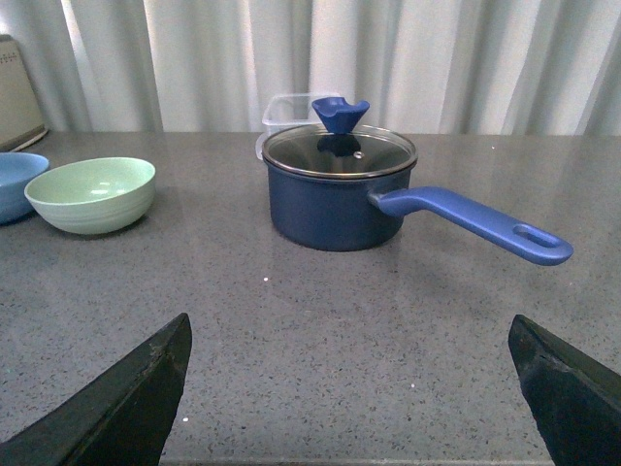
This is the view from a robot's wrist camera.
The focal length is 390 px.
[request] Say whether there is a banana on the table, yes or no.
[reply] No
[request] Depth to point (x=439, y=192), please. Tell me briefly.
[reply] 0.319m from the camera.
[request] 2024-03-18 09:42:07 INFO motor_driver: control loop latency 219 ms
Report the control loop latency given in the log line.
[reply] The control loop latency is 219 ms.
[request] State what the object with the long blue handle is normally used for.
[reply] It is normally used for cooking food on a stove.
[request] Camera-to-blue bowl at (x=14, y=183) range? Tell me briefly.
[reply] About 0.424m from the camera.
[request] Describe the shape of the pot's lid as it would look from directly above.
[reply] Round
